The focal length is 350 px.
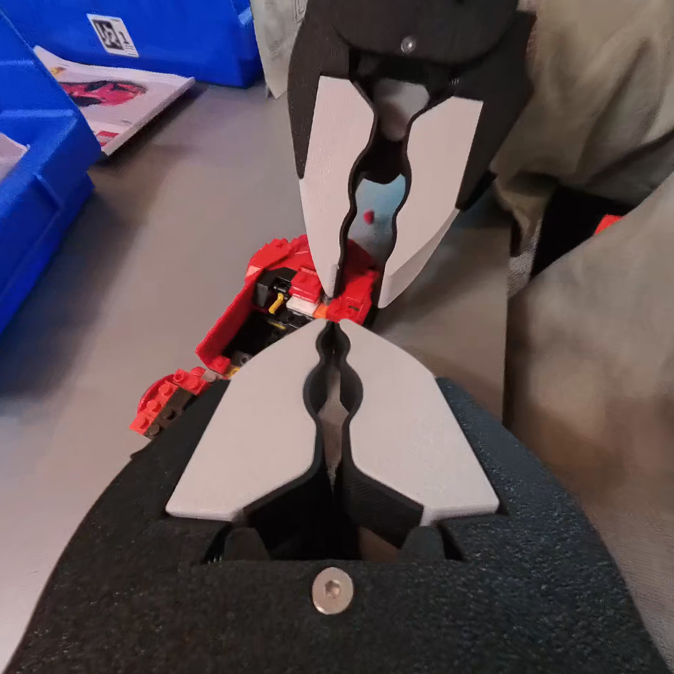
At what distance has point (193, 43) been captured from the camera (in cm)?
32.1

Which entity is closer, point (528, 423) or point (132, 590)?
point (132, 590)

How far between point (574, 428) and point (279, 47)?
37.2 centimetres

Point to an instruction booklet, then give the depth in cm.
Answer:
(118,96), 32.7 cm

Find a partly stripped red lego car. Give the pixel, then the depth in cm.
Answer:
(227, 330), 17.6 cm

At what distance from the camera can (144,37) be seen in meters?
0.33

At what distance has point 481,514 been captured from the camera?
0.06 meters

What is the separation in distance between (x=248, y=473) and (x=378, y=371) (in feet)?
0.15

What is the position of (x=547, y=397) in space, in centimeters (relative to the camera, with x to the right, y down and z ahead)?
(11.3, 3.3, 19.0)

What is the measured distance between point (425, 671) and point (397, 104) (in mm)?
198

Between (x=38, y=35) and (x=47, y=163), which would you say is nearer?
(x=47, y=163)

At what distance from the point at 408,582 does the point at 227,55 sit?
15.99 inches

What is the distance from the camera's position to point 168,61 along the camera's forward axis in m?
0.34

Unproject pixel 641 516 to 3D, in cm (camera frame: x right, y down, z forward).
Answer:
(11.1, 6.6, 12.7)

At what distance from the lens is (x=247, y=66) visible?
33.1 cm

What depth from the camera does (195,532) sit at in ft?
0.20

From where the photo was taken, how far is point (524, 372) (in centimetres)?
20.8

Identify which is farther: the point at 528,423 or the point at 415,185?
the point at 528,423

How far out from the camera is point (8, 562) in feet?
0.47

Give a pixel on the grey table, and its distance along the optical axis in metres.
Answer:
[151, 254], 0.234 metres
